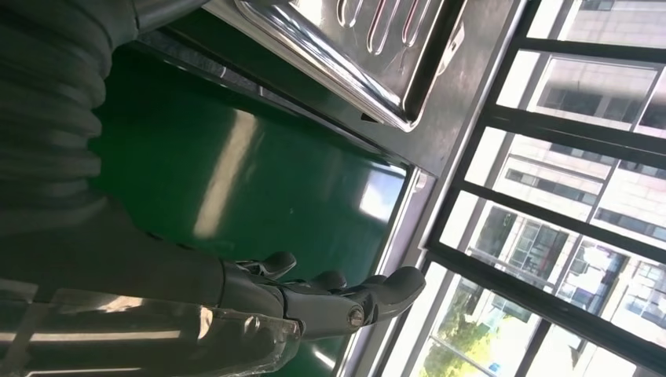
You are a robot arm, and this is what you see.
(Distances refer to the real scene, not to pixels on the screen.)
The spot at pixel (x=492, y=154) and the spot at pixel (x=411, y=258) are three feet apart.
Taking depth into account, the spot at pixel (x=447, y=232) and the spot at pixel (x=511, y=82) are four feet apart.
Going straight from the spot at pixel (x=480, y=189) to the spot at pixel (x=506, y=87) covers two feet.
